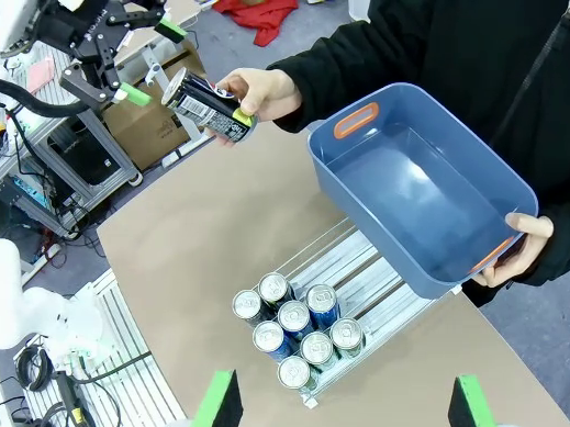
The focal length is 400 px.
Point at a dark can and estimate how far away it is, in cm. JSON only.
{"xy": [293, 313], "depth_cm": 63.8}
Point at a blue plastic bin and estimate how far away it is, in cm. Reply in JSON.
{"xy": [423, 187], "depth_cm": 56.7}
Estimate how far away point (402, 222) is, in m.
0.554
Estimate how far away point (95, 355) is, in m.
0.907
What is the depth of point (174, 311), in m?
0.812
